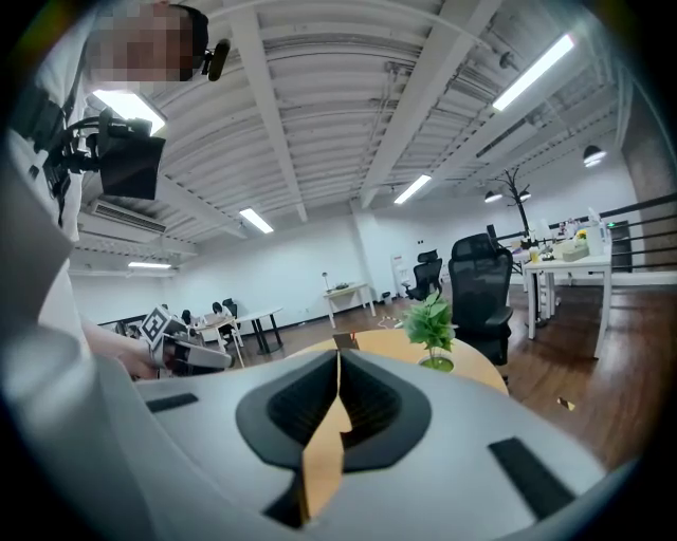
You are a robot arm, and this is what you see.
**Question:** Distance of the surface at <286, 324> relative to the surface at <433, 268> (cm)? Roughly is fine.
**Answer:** 372 cm

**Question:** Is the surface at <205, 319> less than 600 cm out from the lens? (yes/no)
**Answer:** Yes

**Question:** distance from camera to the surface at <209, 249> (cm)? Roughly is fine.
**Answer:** 395 cm

